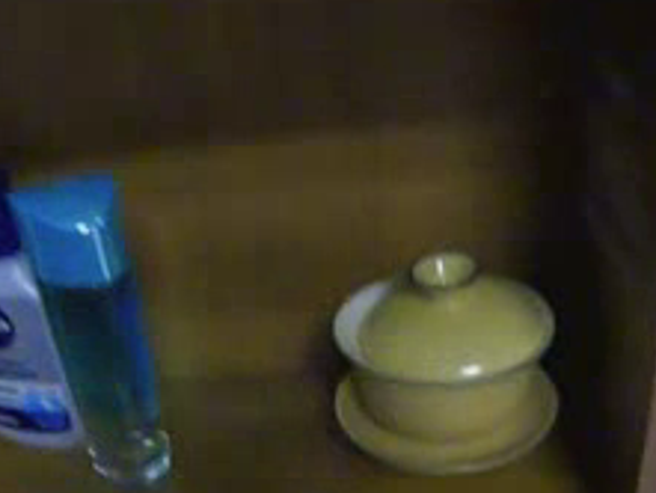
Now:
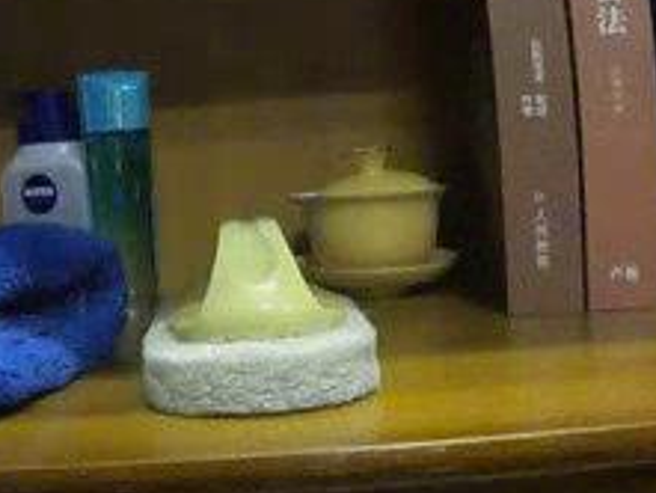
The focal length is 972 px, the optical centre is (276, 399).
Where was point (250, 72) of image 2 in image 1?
[267, 97]
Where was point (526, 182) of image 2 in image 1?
out of view
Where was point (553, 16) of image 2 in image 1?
out of view
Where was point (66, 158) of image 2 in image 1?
[19, 285]
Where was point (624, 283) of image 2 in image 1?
out of view
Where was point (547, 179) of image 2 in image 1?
out of view
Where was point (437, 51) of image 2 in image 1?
[546, 67]
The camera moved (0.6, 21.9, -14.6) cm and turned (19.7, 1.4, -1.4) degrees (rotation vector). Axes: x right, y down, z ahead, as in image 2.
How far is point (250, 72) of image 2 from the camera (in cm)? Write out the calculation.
Same point in image 1: (267, 97)
Lens distortion: too large to triangulate
Depth by eye ≈ 54.9 cm
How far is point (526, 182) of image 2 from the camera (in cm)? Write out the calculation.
Same point in image 1: out of view, so can't triangulate
Depth by eye ≈ 40.6 cm
